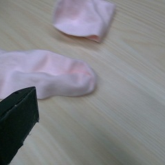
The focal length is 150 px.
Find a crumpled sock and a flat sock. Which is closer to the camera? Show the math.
Crumpled sock: at (84, 16), depth ≈ 22.9 cm
Flat sock: at (27, 78), depth ≈ 18.9 cm
Compare the depths: 18.9 < 22.9
Answer: flat sock
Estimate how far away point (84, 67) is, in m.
0.20
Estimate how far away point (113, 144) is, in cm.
15.9
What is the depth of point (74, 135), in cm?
16.5
